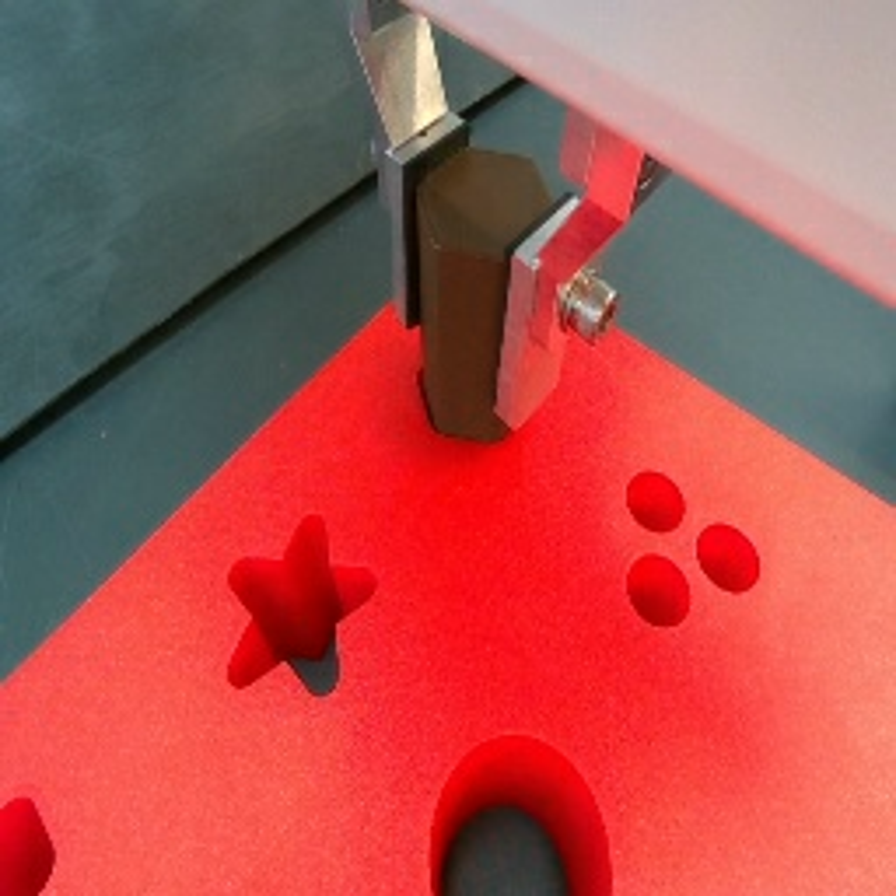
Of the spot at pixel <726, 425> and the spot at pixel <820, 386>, the spot at pixel <726, 425> is higher.
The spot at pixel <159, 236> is 1.0 inches above the work surface.
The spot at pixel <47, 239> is 1.6 inches above the work surface.
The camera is 6.8 inches above the work surface.
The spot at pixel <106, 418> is 0.0 inches above the work surface.
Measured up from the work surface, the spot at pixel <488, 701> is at 2.1 inches.
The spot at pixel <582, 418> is 2.2 inches above the work surface.
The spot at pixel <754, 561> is 2.1 inches above the work surface.
